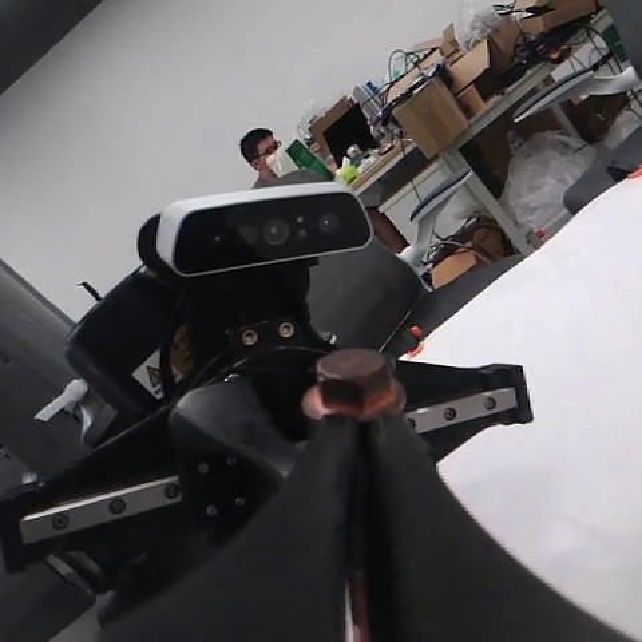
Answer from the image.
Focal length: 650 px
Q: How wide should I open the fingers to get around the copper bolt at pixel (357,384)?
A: 15 millimeters
